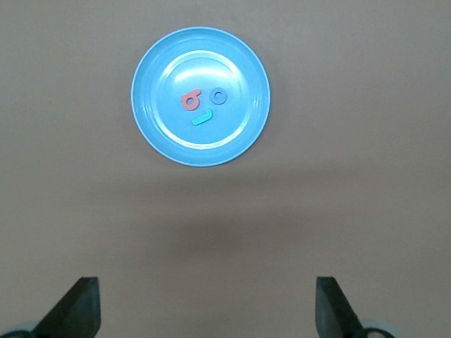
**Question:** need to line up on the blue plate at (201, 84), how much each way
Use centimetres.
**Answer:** 3.6 centimeters left, 11.9 centimeters up

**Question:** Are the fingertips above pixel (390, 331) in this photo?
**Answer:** yes

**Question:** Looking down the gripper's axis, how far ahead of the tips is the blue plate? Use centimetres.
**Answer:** approx. 38.4 centimeters

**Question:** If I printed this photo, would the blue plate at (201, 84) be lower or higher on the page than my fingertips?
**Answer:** higher

